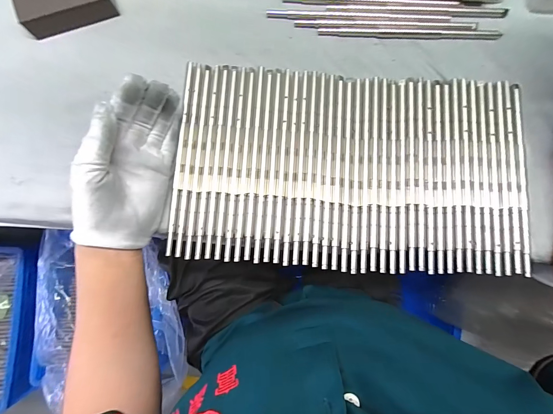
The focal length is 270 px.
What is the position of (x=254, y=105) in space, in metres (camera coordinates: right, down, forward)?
(-0.024, -0.112, 0.297)

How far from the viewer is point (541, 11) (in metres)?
0.319

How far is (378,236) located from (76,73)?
38.6 cm

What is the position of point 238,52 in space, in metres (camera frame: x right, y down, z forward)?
(-0.044, -0.181, 0.314)

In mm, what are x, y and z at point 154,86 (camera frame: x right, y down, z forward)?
(-110, -108, 241)

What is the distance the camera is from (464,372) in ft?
0.572

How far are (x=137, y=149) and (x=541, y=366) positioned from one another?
1.422 feet

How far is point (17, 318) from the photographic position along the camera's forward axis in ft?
2.301

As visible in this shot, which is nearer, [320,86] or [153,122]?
[153,122]

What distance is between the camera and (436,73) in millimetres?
310

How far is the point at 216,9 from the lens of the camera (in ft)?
1.042

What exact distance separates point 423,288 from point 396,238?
55 millimetres

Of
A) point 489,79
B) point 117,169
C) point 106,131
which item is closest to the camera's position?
point 106,131

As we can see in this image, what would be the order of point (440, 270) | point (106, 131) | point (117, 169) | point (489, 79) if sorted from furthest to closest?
point (489, 79) → point (440, 270) → point (117, 169) → point (106, 131)

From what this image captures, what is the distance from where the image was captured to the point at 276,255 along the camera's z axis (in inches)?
10.85

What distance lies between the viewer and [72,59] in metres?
0.308

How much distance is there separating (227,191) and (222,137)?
6.1 cm

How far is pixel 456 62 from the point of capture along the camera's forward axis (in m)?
0.313

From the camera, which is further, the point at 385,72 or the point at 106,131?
the point at 385,72

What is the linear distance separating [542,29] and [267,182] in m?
0.376

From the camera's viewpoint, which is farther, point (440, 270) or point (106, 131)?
point (440, 270)

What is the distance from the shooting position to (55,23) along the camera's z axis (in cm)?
29.4

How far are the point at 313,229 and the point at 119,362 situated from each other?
22.7 cm
